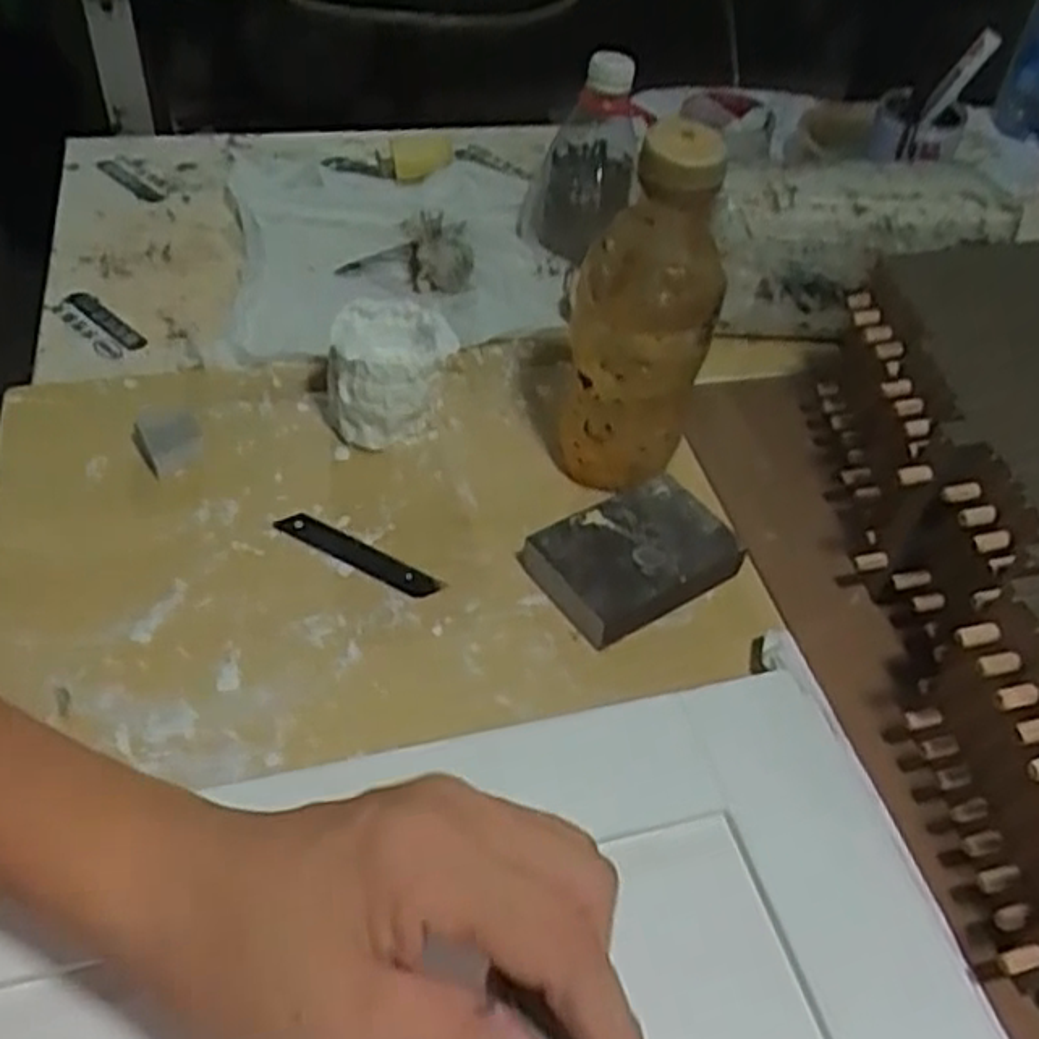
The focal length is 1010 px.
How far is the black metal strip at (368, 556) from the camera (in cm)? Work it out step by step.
Edges: (283, 519), (434, 594)
Real span: about 9.2 cm
Span in pixels = sqrt((434 - 283)^2 + (594 - 519)^2) = 169 px
Depth = focal length * real span / span in pixels = 1010 * 9.2 / 169 = 55.0 cm
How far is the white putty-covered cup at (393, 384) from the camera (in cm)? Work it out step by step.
Edges: (380, 299), (380, 451)
Real span: about 8.9 cm
Span in pixels = 451 - 299 = 152 px
Depth = focal length * real span / span in pixels = 1010 * 8.9 / 152 = 59.1 cm
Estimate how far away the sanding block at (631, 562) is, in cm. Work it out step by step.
Edges: (552, 601), (714, 513)
Real span: about 9.9 cm
Span in pixels = sqrt((714 - 552)^2 + (601 - 513)^2) = 184 px
Depth = focal length * real span / span in pixels = 1010 * 9.9 / 184 = 54.3 cm
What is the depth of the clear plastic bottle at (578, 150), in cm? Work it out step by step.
Edges: (632, 58), (542, 247)
Real span: about 15.7 cm
Span in pixels = sqrt((632 - 542)^2 + (247 - 58)^2) = 209 px
Depth = focal length * real span / span in pixels = 1010 * 15.7 / 209 = 75.9 cm
